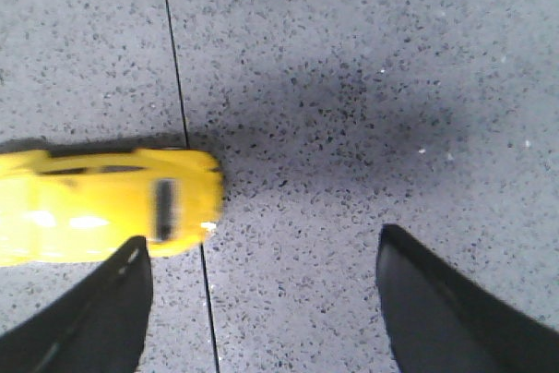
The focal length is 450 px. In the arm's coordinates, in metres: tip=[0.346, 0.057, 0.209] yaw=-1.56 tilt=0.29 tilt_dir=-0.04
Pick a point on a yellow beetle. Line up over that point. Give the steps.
Yellow beetle: pixel (89, 201)
Going straight down, the gripper lands at: (267, 193)
Offset right in the picture ≈ -0.073 m
Offset up in the picture ≈ 0.005 m
Picture right, in the arm's axes = (cos(yaw), sin(yaw)) = (cos(-1.56), sin(-1.56)) = (0.011, -1.000)
Picture up, in the arm's axes = (-sin(yaw), cos(yaw)) = (1.000, 0.011)
Move = offset right × picture right + offset up × picture up = -0.073 × (0.011, -1.000) + 0.005 × (1.000, 0.011) = (0.004, 0.073) m
Goal = tip + move = (0.346, 0.057) + (0.004, 0.073) = (0.350, 0.130) m
Length of the move = √(0.004² + 0.073²) = 0.073 m
Lined up before the move (within 0.02 m)? 0.073 ≥ 0.02, so no
